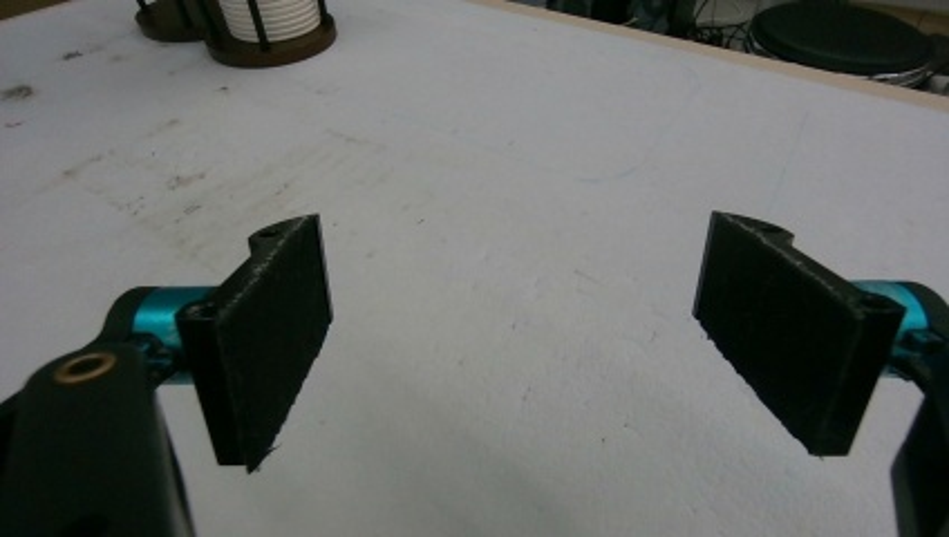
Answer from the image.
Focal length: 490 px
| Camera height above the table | 6.5 in |
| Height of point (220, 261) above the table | 0.0 in |
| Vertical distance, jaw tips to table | 3.1 in |
